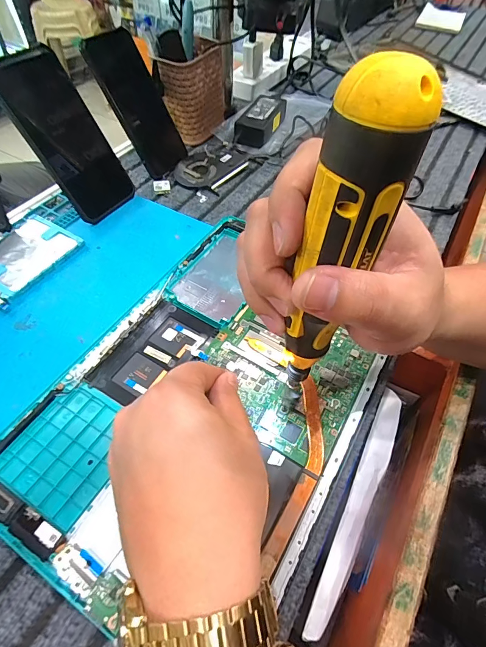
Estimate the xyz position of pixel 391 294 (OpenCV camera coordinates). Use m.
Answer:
(0.064, -0.013, 0.153)

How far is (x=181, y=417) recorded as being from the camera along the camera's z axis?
17.9cm

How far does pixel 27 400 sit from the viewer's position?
0.951 ft

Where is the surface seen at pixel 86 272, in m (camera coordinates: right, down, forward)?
(-0.166, -0.054, 0.378)

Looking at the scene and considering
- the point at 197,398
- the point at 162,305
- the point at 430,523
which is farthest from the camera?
the point at 162,305

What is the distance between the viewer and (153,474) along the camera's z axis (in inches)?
6.54

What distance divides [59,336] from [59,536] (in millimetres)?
169

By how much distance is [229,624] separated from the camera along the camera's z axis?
139 millimetres

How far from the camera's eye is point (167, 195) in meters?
0.467

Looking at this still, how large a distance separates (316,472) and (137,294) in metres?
0.235

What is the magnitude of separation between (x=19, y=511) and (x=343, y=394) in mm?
249

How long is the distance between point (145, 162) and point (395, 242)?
0.399 meters

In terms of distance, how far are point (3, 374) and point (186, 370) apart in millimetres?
193

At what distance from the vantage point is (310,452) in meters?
0.266

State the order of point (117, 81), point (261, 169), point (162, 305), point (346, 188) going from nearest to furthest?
point (346, 188) → point (162, 305) → point (117, 81) → point (261, 169)

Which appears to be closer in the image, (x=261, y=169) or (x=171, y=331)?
(x=171, y=331)

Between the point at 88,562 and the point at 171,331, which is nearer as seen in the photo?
the point at 88,562

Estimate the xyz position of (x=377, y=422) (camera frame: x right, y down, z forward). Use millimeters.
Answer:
(129, 96, 343)

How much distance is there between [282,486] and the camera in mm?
257

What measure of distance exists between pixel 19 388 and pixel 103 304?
0.104 meters

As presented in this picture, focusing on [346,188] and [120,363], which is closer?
[346,188]

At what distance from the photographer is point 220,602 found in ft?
0.470

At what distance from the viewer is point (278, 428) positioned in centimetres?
27.9
